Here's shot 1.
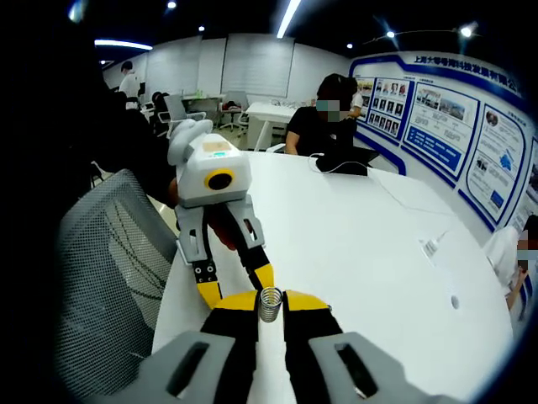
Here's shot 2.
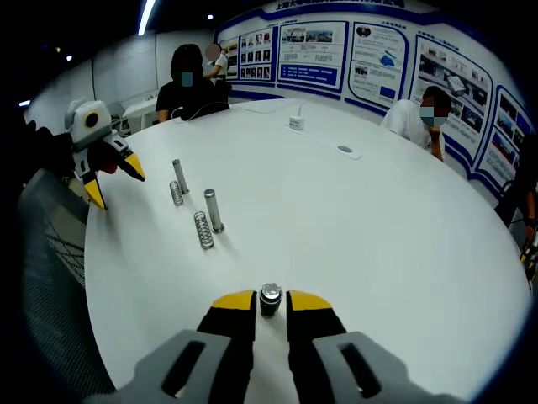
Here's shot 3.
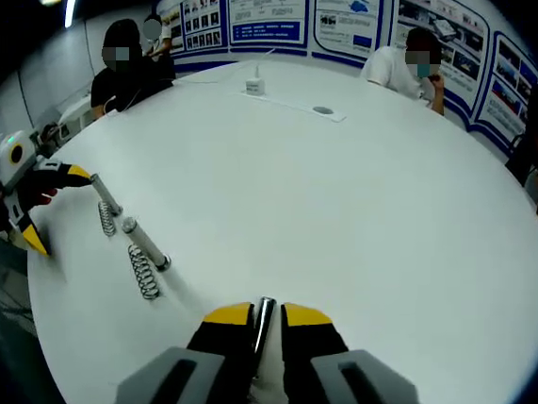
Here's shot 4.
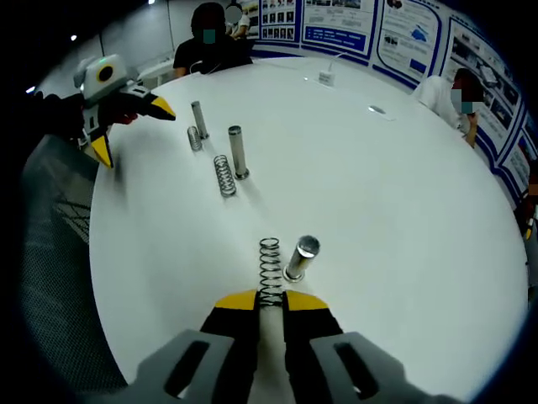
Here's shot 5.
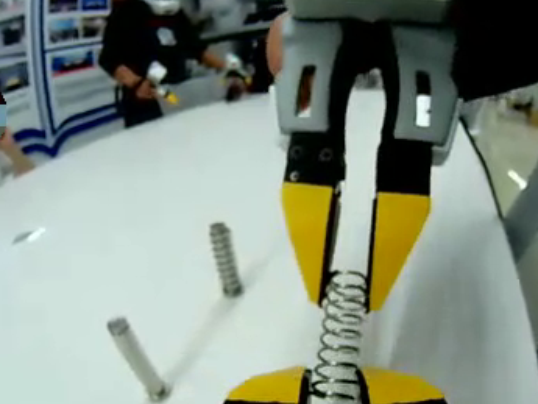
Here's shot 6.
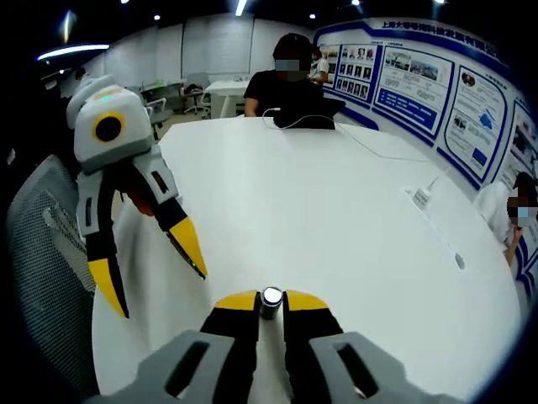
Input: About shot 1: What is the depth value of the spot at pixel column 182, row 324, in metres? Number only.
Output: 0.17
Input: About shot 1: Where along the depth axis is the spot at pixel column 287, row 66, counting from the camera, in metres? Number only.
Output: 3.26
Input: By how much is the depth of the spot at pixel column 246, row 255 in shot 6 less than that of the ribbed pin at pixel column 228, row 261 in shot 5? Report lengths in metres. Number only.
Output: 0.05
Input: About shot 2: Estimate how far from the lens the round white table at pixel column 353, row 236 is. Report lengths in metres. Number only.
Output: 0.21
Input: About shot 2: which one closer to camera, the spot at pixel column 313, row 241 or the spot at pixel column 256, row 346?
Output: spot at pixel column 256, row 346
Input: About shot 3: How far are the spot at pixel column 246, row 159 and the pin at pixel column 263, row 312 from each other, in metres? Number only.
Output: 0.18
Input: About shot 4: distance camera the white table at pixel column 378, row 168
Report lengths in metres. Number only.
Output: 0.20
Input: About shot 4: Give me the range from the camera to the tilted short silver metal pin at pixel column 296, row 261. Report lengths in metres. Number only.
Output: 0.09
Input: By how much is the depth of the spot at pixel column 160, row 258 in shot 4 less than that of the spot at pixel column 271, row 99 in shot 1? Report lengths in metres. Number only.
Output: 3.62
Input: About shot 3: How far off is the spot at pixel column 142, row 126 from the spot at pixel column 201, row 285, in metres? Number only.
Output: 0.38
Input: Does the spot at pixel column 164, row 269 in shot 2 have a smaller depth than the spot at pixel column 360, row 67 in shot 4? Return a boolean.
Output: True
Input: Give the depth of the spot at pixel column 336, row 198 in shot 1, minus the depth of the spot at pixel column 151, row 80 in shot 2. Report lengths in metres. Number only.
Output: -2.10
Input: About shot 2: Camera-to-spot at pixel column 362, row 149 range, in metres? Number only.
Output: 0.44
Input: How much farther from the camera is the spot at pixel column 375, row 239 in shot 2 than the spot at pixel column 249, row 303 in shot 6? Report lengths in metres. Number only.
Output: 0.12
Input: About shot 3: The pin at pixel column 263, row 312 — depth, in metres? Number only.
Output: 0.12
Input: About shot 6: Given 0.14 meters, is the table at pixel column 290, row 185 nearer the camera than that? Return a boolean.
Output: False
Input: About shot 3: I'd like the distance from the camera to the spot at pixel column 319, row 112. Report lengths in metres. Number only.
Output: 0.35
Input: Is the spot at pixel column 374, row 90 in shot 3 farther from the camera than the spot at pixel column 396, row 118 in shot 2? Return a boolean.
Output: False
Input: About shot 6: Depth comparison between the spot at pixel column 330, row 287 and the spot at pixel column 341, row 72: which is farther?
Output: spot at pixel column 341, row 72
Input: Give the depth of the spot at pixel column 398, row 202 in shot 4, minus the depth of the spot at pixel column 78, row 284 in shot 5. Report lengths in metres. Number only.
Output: -0.11
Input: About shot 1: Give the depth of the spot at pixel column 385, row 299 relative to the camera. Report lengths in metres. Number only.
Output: 0.23
